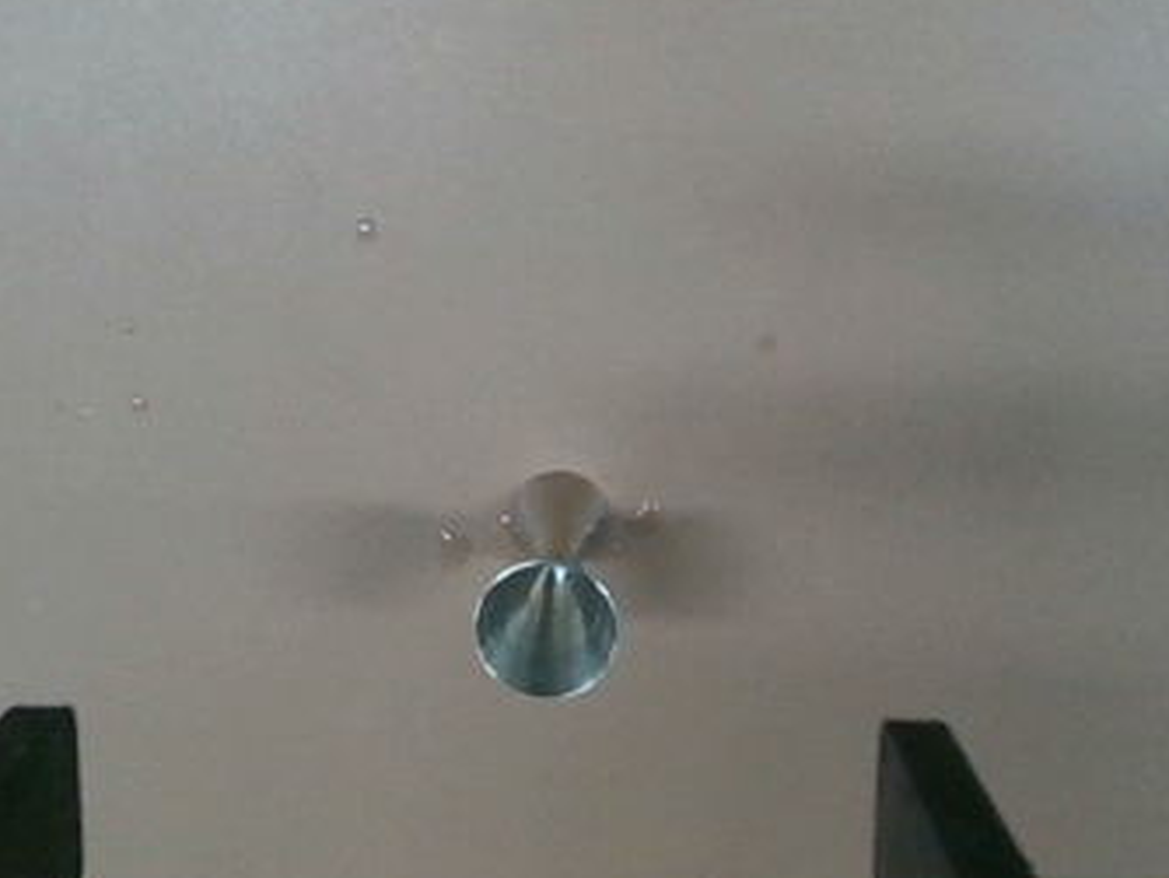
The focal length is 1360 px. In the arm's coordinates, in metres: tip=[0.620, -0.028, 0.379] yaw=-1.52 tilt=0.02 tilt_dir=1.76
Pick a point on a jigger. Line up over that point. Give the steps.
Jigger: pixel (547, 603)
Where the gripper would land: (561, 339)
Error right in the image ~ -0.004 m
Error up in the image ~ -0.076 m
Image right, in the arm's axes = (cos(yaw), sin(yaw)) = (cos(-1.52), sin(-1.52)) = (0.051, -0.999)
Image up, in the arm's axes = (-sin(yaw), cos(yaw)) = (0.999, 0.051)
Move = error right * image right + error up * image up = -0.004 * (0.051, -0.999) + (-0.076) * (0.999, 0.051) = (-0.076, 0.000) m
Target = tip + move = (0.620, -0.028) + (-0.076, 0.000) = (0.544, -0.028) m
Distance to move = sqrt((-0.076)**2 + 0.000**2) = 0.076 m
Lined up before the move (within 0.02 m)? 0.076 >= 0.02, so no
